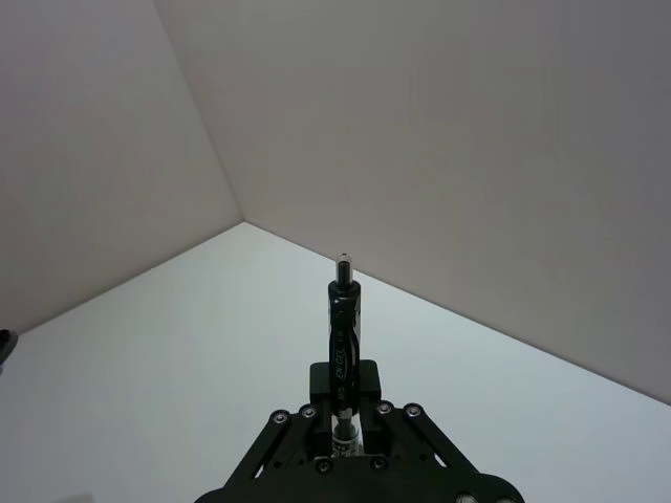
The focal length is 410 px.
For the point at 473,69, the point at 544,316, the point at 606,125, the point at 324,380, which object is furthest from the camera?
the point at 544,316

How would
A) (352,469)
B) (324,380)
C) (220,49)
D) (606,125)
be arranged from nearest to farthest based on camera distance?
(352,469) < (324,380) < (606,125) < (220,49)

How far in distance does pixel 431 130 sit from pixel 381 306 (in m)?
0.235

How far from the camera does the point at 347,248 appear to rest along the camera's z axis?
59.1 centimetres

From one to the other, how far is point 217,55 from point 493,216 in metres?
0.479

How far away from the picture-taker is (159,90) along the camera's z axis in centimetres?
76.3

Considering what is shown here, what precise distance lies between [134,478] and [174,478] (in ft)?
0.164

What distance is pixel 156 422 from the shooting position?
0.472m

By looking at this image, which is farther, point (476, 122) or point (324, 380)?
point (476, 122)

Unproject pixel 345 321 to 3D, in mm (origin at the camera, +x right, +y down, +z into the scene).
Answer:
(4, 24, 144)

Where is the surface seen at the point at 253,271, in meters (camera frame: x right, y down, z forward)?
(-0.133, 0.033, 0.682)

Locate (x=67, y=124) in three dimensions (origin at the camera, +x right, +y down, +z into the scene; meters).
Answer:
(-0.450, -0.216, 0.691)

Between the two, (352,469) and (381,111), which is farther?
(381,111)

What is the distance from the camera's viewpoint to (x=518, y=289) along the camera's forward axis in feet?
1.200

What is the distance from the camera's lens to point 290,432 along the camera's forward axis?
13.6 cm

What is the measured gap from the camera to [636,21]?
0.203 metres

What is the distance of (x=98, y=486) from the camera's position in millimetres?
422

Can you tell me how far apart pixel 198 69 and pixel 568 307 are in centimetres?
65.1

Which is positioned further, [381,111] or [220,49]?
[220,49]

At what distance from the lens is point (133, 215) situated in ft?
2.644

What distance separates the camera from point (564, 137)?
0.857 feet

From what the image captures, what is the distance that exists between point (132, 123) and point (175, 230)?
22.3 cm

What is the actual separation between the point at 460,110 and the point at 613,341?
21.2cm
